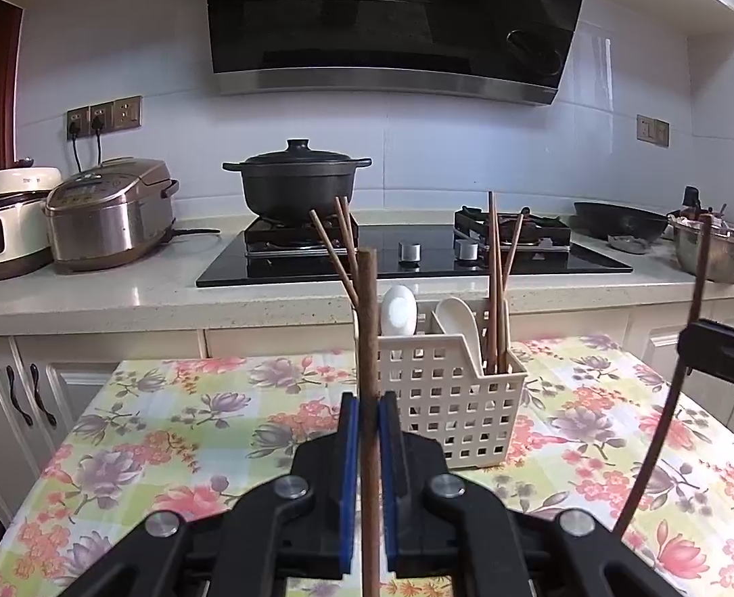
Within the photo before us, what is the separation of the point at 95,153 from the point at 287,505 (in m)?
1.28

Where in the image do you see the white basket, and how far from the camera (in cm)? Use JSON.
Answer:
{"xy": [452, 405], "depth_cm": 34.7}

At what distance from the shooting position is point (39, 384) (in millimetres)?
575

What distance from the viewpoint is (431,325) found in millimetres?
394

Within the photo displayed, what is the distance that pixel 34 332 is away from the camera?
0.53 metres

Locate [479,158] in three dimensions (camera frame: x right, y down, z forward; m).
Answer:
(0.326, -0.404, 1.132)

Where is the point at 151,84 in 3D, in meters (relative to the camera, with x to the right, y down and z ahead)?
(-0.601, -0.597, 0.941)

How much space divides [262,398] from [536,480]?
1.092 feet

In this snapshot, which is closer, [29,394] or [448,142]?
[29,394]

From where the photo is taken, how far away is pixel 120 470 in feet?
1.15

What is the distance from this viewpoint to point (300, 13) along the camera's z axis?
2.578 feet

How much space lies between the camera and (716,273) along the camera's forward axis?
0.67m

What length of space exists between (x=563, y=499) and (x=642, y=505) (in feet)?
0.28

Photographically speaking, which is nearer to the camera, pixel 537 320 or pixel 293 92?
pixel 537 320

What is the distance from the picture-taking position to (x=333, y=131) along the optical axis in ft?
3.48

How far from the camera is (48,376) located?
0.57m

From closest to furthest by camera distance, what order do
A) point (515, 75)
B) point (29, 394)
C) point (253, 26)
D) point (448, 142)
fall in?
point (29, 394), point (253, 26), point (515, 75), point (448, 142)

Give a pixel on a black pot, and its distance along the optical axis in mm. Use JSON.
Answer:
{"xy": [298, 182], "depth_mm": 734}

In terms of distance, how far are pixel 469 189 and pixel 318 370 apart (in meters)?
0.81
